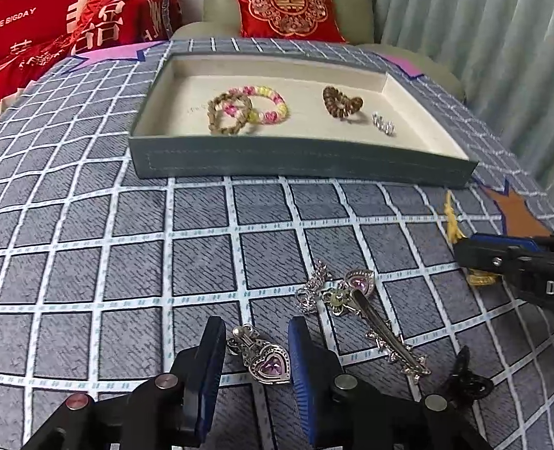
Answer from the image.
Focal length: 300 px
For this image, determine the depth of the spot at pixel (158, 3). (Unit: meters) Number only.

0.765

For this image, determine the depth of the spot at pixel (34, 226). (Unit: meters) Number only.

0.155

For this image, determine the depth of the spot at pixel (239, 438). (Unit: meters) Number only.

0.102

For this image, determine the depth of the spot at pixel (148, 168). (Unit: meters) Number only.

0.190

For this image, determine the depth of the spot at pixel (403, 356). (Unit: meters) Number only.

0.133

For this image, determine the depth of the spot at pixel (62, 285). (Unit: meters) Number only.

0.134

